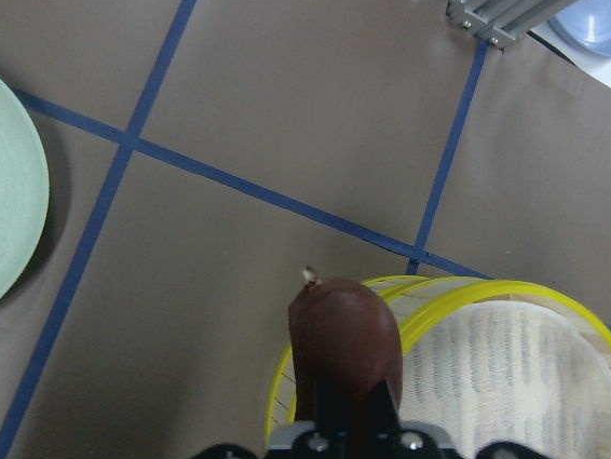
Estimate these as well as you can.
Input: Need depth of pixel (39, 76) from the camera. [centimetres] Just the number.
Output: 34.0
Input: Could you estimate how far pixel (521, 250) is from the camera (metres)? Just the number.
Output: 0.454
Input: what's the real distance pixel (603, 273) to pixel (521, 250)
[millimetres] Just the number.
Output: 99
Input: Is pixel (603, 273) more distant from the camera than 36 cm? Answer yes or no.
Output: Yes
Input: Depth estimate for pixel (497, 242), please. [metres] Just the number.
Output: 0.446
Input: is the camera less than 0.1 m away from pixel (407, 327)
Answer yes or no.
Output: No
